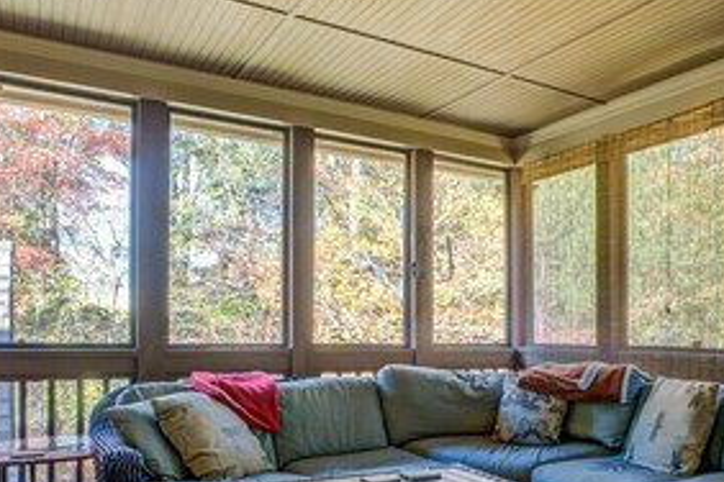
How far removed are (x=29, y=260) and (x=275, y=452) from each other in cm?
183

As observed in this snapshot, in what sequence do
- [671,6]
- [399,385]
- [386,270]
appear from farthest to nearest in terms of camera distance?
[386,270] > [399,385] > [671,6]

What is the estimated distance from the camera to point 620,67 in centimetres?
426

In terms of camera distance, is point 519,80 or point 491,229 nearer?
point 519,80

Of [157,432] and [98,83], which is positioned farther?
[98,83]

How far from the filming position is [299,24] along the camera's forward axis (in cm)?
410

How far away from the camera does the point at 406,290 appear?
17.5 feet

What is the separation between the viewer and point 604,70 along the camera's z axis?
4318 mm

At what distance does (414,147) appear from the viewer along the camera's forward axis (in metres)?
5.47

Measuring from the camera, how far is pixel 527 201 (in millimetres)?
5634

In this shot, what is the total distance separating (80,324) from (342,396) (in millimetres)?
1570

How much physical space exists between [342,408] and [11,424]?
183cm

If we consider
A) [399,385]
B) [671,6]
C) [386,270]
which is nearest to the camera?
[671,6]

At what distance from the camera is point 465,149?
5632 millimetres

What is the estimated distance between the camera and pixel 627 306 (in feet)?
14.6

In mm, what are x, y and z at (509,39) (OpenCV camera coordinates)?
(844, -1108, 4015)

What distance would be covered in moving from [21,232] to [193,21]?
152 centimetres

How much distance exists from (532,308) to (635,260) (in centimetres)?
116

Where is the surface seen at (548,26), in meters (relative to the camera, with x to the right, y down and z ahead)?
(1.01, -1.13, 3.81)

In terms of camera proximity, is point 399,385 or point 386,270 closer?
point 399,385

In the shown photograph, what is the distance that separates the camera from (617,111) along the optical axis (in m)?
4.76

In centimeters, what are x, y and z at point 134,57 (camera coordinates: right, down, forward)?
(-123, -103, 478)

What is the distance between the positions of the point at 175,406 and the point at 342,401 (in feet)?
3.11
